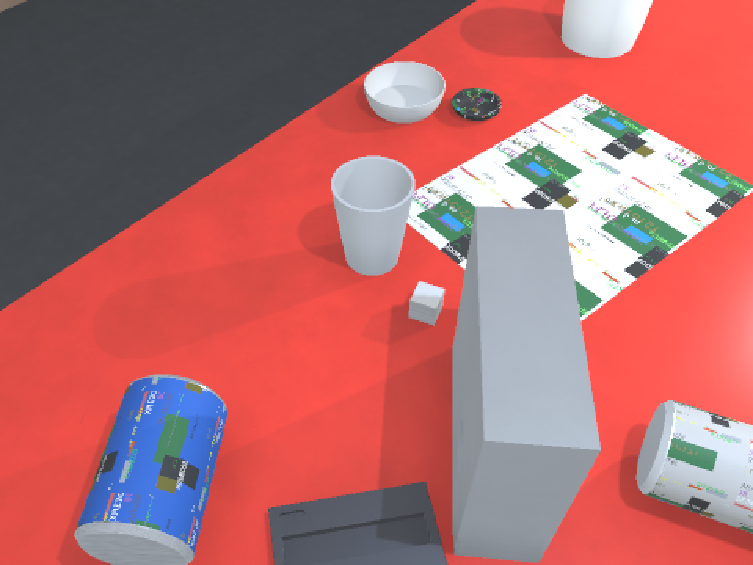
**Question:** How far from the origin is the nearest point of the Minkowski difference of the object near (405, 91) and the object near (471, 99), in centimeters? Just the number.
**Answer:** 1

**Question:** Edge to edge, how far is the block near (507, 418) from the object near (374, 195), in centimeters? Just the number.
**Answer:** 9

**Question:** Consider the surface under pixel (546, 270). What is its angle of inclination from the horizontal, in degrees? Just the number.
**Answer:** 0

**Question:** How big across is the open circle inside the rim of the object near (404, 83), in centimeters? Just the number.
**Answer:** 9

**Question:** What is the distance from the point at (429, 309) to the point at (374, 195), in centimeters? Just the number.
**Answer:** 12

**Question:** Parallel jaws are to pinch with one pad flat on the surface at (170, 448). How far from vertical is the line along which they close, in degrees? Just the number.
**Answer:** 26

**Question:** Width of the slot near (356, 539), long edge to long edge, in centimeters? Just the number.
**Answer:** 2

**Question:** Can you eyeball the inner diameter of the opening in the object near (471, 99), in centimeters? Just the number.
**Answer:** 5

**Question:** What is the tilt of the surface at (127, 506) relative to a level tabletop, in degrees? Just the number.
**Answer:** 3

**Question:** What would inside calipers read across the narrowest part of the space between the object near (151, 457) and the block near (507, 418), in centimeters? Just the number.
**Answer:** 16

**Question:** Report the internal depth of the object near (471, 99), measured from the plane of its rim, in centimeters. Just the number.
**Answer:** 1

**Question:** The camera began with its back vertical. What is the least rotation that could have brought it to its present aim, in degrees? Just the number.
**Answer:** 49

